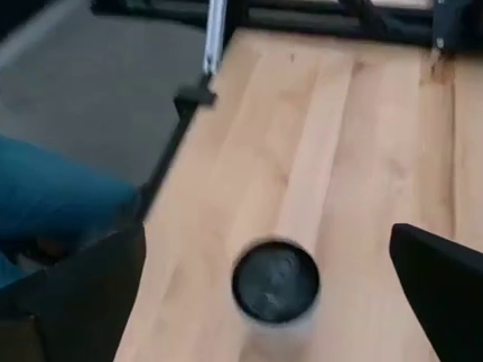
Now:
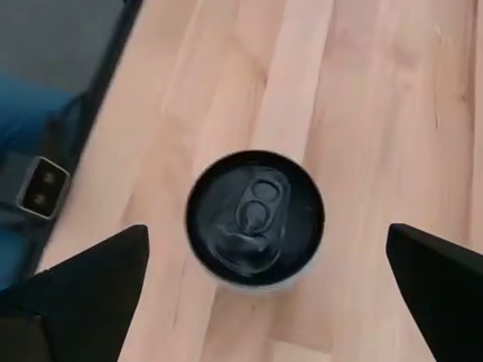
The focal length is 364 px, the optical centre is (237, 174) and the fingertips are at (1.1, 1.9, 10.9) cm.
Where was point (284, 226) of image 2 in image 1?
[295, 289]
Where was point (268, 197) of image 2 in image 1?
[286, 270]
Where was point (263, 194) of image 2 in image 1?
[283, 268]
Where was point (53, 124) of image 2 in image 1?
[123, 209]
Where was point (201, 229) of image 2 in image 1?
[241, 288]
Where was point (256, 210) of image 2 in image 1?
[278, 278]
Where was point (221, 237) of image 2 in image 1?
[256, 294]
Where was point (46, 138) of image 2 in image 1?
[118, 219]
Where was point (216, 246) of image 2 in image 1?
[250, 300]
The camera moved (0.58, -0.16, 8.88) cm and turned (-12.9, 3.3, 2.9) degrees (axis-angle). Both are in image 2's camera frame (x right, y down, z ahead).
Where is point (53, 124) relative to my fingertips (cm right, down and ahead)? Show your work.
In image 1: (123, 209)
Lens distortion: small
Without the rotation = (123, 209) rotated by (12.9, -3.3, -2.9) degrees = (99, 133)
Disparity in x = 99 - 53 = 46 px
Pixels from centre = 99 - 237 = -138 px
Depth = (focal length * move right - pixels from centre * move ahead) / disparity = (364 * 0.58 - (-138) * 8.88) / 46 = (211.12 - (-1225.44)) / 46 = 1436.56 / 46 = 31.2 cm
Right of the camera ≈ -15.9 cm
Down from the camera ≈ -4.3 cm
From the fingertips = (right, down, depth) - fingertips = (-15.9, -4.3, 31.2) - (1.1, 1.9, 10.9) = (-17.0, -6.2, 20.3) cm
If I closed now, would that point be between the fingertips? no
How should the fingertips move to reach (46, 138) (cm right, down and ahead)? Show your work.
In image 1: (118, 219)
Lens distortion: small
Without the rotation = (118, 219) rotated by (12.9, -3.3, -2.9) degrees = (95, 143)
Disparity in x = 95 - 46 = 49 px
Pixels from centre = 95 - 237 = -142 px
Depth = (focal length * move right - pixels from centre * move ahead) / disparity = (364 * 0.58 - (-142) * 8.88) / 49 = (211.12 - (-1260.96)) / 49 = 1472.08 / 49 = 30.0 cm
Right of the camera ≈ -15.9 cm
Down from the camera ≈ -3.0 cm
From the fingertips = (right, down, depth) - fingertips = (-15.9, -3.0, 30.0) - (1.1, 1.9, 10.9) = (-17.0, -4.9, 19.1) cm
If I closed now, would that point be between the fingertips? no
